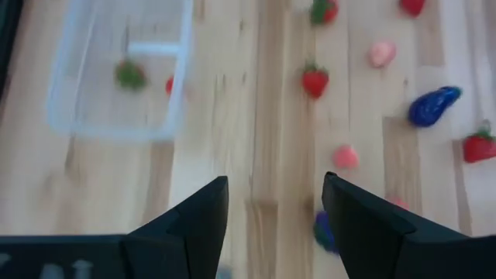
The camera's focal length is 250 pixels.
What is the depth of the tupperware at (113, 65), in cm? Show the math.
Real size ≈ 17.1 cm
Opposite edges: (56, 59), (185, 73)
Size in the image = sqrt((185 - 56)^2 + (73 - 59)^2) = 130 px
Distance = focal length * real size / size in the image = 250 * 17.1 / 130 = 32.9 cm
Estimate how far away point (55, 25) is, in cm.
33.2
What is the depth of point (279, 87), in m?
0.32
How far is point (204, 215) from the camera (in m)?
0.07
